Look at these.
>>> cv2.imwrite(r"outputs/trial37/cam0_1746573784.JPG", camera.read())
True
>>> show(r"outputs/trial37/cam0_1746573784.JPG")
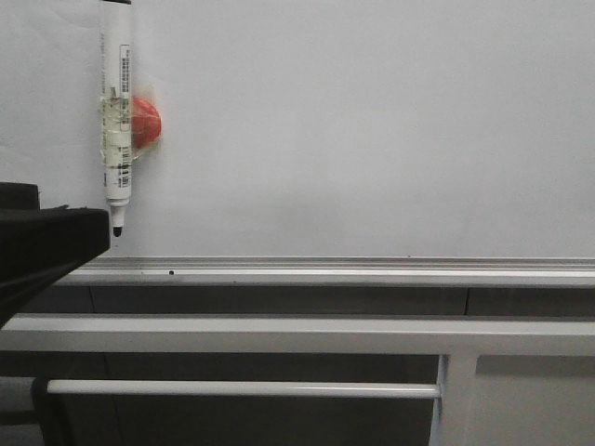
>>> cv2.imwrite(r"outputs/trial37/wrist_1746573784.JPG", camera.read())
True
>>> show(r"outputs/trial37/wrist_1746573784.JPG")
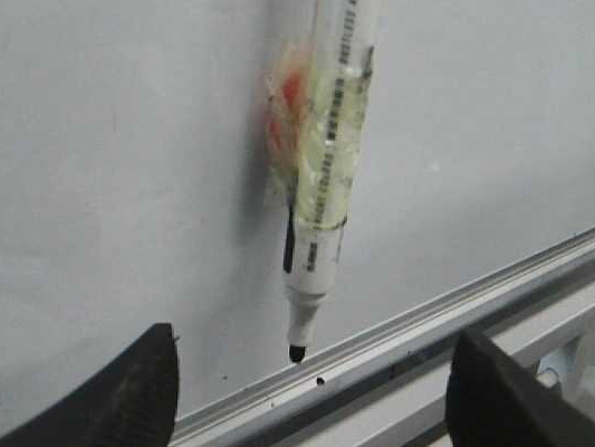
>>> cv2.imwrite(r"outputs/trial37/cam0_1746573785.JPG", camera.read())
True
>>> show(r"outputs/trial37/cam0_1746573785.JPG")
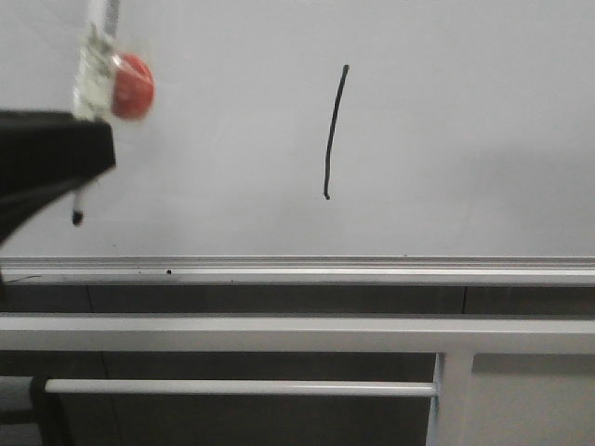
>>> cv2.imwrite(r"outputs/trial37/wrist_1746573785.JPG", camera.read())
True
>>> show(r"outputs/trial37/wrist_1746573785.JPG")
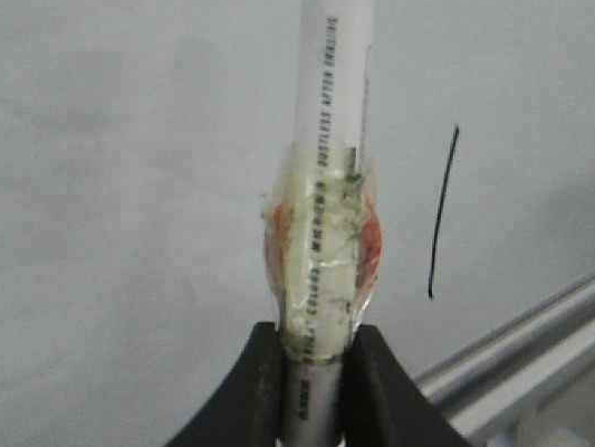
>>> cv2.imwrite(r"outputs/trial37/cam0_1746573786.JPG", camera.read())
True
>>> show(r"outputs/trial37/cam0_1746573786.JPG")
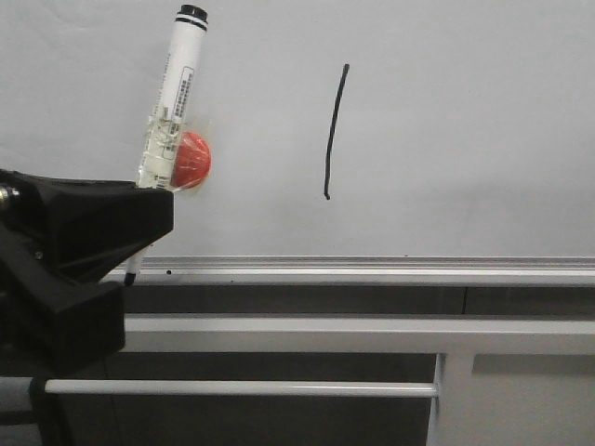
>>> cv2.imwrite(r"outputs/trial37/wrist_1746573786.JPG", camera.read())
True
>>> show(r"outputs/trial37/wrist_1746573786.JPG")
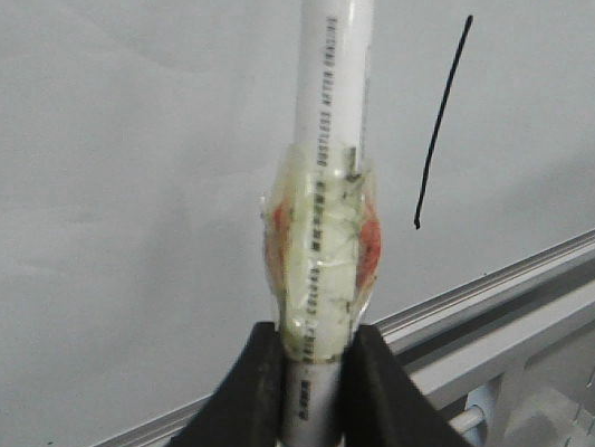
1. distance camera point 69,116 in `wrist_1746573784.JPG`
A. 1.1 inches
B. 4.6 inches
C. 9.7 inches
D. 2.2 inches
B. 4.6 inches
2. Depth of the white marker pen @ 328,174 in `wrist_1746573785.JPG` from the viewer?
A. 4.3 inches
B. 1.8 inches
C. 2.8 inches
A. 4.3 inches
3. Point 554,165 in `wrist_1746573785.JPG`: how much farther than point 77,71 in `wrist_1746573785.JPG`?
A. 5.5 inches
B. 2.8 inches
A. 5.5 inches
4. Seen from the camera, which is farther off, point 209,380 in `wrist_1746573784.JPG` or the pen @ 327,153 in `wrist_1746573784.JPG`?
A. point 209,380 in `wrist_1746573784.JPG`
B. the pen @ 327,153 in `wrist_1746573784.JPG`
A. point 209,380 in `wrist_1746573784.JPG`
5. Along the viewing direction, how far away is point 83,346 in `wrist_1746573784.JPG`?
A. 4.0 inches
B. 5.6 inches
B. 5.6 inches
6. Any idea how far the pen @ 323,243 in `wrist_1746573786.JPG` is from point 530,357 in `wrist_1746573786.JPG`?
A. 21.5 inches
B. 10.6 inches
B. 10.6 inches
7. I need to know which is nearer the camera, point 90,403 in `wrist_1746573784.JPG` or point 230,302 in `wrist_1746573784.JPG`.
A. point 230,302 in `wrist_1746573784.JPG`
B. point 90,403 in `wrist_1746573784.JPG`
B. point 90,403 in `wrist_1746573784.JPG`
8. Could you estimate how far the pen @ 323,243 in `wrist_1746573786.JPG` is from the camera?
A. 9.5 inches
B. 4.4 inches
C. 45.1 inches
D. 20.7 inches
B. 4.4 inches
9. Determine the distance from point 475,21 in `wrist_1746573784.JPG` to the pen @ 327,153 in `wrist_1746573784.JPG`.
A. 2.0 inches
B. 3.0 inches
B. 3.0 inches
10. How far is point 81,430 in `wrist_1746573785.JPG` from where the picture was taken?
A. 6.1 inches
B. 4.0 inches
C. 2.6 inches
A. 6.1 inches
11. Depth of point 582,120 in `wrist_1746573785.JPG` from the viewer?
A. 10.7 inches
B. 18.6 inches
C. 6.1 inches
A. 10.7 inches
